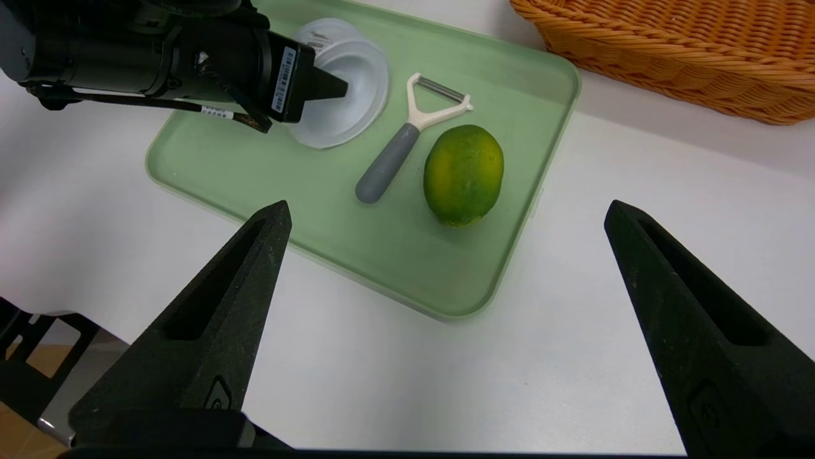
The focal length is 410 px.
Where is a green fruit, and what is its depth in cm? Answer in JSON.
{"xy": [465, 160], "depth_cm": 31.2}
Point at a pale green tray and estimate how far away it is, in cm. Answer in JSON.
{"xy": [434, 265], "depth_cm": 35.5}
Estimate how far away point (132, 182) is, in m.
0.433
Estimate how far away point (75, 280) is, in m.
0.407
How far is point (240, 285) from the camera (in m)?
0.086
